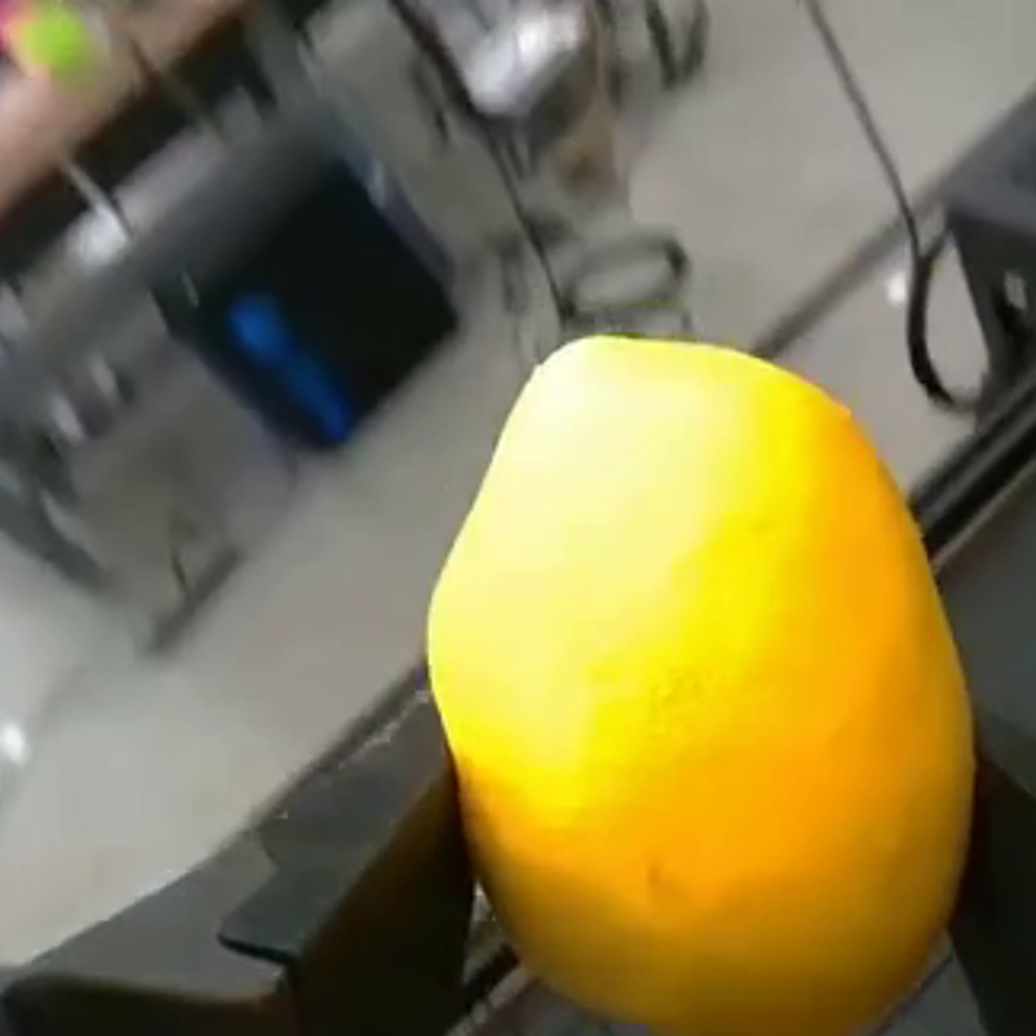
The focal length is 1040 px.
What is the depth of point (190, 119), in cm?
226.5
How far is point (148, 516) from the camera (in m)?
2.69
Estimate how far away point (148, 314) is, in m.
2.40
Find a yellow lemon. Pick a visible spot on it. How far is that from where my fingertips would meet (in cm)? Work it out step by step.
Where the fingertips would meet: pixel (699, 767), depth ≈ 11.0 cm
Yellow lemon: pixel (698, 682), depth ≈ 8.0 cm
Ahead = object depth - fingertip depth = 8.0 - 11.0 = -3.0 cm
Right of the fingertips ≈ -0.3 cm
Down from the fingertips ≈ -1.2 cm
Total distance = √(ahead² + right² + down²) = √((-3.0)² + (-0.3)² + (-1.2)²) = 3.2 cm
